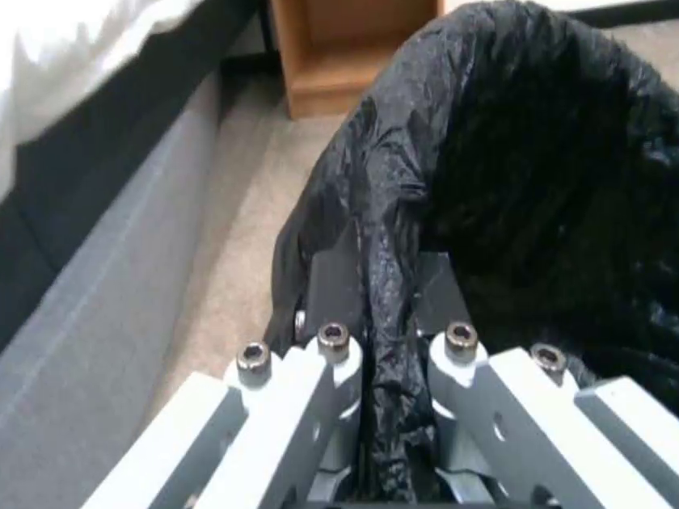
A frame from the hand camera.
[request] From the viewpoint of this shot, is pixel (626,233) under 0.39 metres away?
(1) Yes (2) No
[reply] 1
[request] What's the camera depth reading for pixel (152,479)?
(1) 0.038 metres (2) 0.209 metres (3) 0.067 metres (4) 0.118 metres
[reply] 3
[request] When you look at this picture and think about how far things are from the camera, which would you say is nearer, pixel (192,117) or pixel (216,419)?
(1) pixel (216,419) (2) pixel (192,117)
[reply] 1
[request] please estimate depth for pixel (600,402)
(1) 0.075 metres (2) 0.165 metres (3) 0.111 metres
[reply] 1
